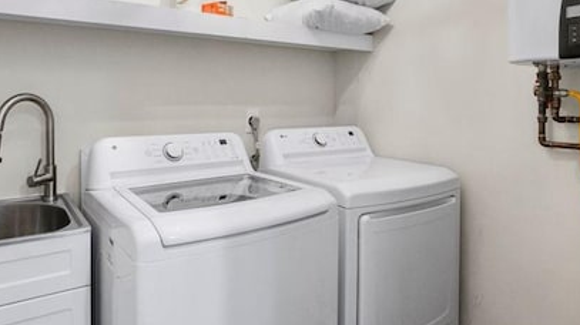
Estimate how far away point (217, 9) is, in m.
1.944
